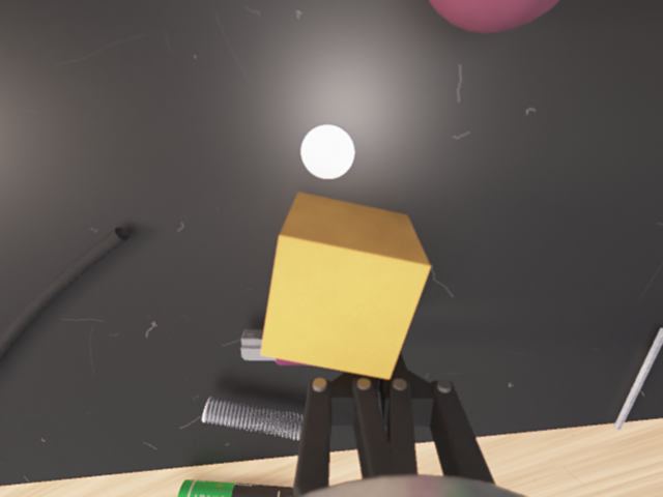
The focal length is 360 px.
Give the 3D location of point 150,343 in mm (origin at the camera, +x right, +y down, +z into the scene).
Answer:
(-86, 45, 172)

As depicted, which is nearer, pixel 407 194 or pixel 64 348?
pixel 407 194

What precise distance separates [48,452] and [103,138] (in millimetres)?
194

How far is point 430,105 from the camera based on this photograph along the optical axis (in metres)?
0.124

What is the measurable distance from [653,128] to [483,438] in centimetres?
16.0

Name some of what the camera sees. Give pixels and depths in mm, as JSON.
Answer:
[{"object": "bolt", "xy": [252, 417], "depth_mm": 173}, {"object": "coin", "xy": [327, 151], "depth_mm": 130}, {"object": "cube", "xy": [343, 286], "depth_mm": 105}]

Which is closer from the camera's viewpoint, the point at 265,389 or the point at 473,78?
the point at 473,78

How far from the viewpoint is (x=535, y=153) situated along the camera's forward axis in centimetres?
12.9

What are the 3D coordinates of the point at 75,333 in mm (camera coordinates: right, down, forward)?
(-122, 41, 172)

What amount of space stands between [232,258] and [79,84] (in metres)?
0.081

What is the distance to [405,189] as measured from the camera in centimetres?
13.7

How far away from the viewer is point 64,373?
0.182 metres

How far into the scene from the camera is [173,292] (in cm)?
16.0

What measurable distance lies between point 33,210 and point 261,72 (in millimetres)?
109

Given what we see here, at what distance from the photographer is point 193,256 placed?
5.98 inches

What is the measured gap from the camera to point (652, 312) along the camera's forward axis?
0.508ft

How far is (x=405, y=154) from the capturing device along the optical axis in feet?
0.430

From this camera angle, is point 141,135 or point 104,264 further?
point 104,264
